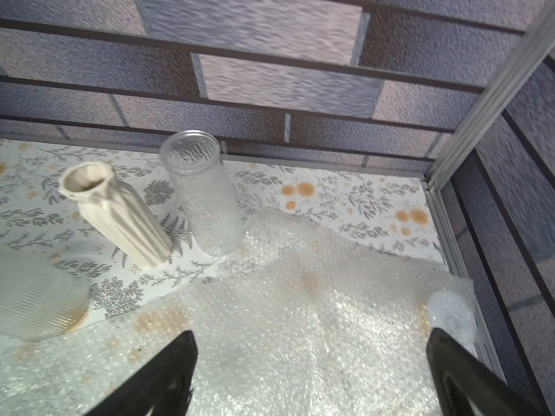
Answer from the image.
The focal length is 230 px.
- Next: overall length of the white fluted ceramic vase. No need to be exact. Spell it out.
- nineteen centimetres
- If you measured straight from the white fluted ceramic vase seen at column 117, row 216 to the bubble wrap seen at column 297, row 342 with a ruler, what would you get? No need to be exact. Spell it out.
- thirty centimetres
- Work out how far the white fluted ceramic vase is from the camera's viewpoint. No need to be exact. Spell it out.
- twenty-nine centimetres
